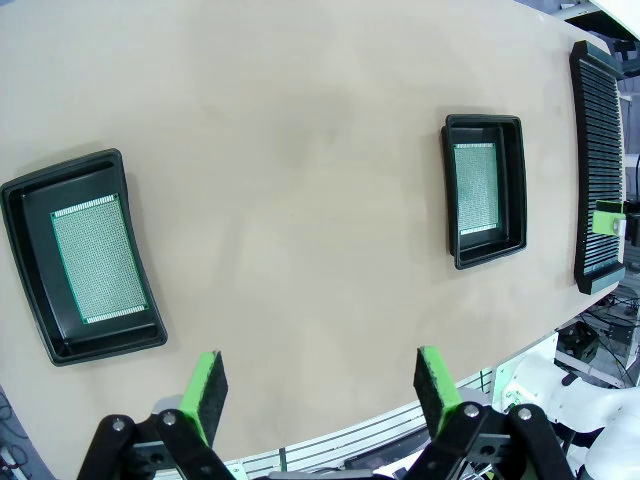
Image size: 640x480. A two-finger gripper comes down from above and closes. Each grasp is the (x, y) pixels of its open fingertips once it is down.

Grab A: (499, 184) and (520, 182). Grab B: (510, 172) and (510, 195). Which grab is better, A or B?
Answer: A

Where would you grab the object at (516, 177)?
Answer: [[483, 100], [483, 142]]

